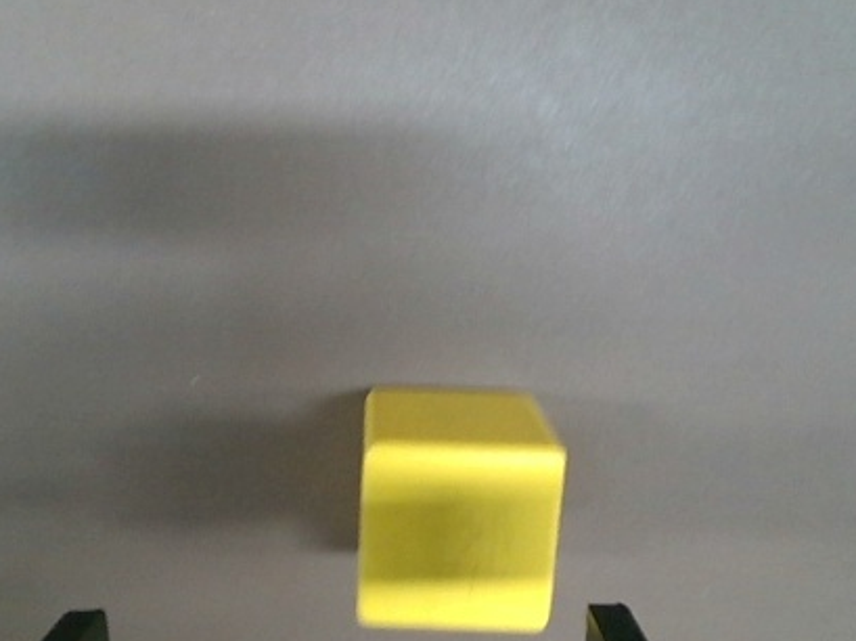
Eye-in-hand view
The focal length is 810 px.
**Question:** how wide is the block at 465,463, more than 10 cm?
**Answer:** no

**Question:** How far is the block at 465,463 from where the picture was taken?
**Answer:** 19.8 cm

